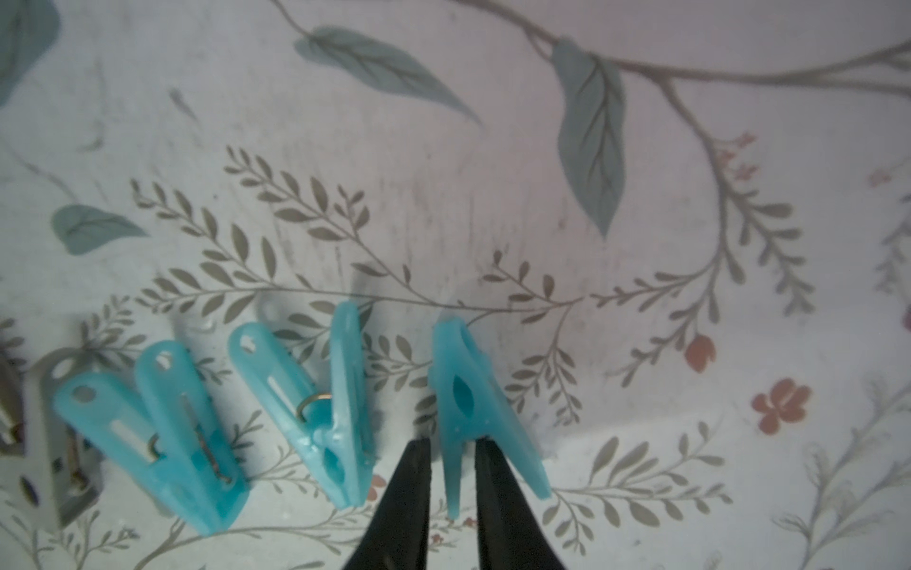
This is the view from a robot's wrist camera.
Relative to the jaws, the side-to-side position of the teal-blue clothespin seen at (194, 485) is 7.3 centimetres left.
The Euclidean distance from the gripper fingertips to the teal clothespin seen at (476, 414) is 1.9 centimetres.
